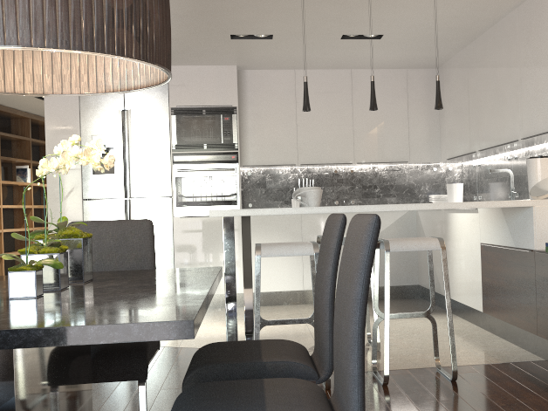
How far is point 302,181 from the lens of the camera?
840 centimetres

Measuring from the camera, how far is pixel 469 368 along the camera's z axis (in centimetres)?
450

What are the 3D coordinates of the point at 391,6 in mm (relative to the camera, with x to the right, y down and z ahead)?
(888, -1504, 5740)

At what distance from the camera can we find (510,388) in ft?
13.0

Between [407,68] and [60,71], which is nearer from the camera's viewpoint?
[60,71]

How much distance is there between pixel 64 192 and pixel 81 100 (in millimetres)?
935

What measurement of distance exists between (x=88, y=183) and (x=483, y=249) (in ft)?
13.6

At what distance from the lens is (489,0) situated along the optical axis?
5.57 m

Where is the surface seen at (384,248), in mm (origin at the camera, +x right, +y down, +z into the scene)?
(608, 236, 4192)

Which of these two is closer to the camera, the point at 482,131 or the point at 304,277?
the point at 482,131

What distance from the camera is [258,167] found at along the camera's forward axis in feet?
27.5

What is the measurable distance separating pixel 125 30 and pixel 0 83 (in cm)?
63

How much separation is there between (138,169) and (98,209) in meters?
0.56

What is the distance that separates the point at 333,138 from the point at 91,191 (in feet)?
8.38

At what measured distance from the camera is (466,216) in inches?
242

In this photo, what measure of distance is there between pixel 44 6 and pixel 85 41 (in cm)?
13

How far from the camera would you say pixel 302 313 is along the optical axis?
7.31m

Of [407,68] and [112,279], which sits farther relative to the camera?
[407,68]

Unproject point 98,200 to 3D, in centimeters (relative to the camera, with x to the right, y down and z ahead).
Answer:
(-175, -5, 796)

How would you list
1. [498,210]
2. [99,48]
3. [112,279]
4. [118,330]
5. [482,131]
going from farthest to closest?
[482,131]
[498,210]
[112,279]
[99,48]
[118,330]

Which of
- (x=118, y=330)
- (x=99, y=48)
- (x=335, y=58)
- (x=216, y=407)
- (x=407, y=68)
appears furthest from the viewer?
(x=407, y=68)

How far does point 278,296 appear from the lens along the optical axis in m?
8.04

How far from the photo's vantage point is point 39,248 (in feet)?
8.01
